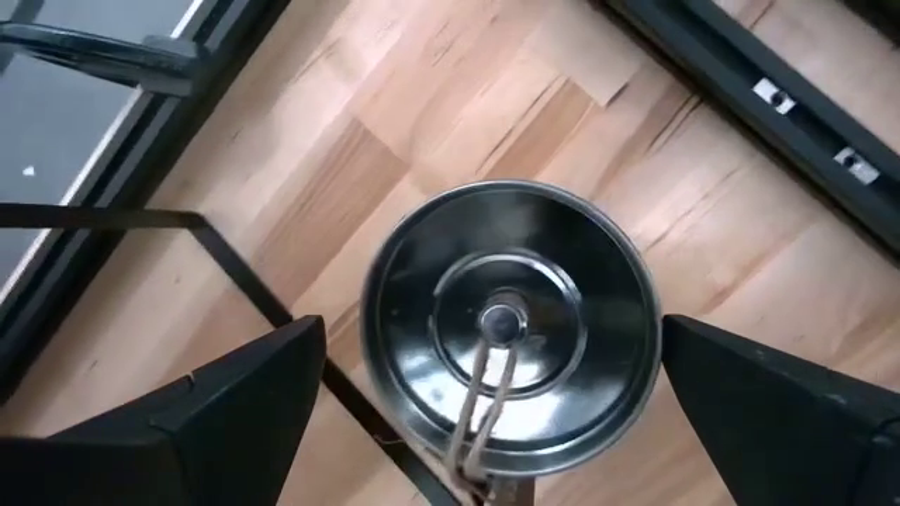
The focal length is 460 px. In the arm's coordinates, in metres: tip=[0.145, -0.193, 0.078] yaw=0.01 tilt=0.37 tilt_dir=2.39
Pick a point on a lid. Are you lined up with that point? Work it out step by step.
Lid: at (508, 266)
Spot straight below the gripper: (504, 327)
Gap right in the picture ≈ -0.001 m
Gap up in the picture ≈ 0.014 m
Picture right, in the arm's axes = (cos(yaw), sin(yaw)) = (cos(0.01), sin(0.01)) = (1.000, 0.010)
Picture up, in the arm's axes = (-sin(yaw), cos(yaw)) = (-0.010, 1.000)
Move = gap right * picture right + gap up * picture up = -0.001 * (1.000, 0.010) + 0.014 * (-0.010, 1.000) = (-0.001, 0.014) m
New position = tip + move = (0.145, -0.193) + (-0.001, 0.014) = (0.144, -0.179) m
Length of the move = sqrt((-0.001)^2 + 0.014^2) = 0.014 m
Lined up (within 0.02 m)? 0.014 < 0.02, so yes
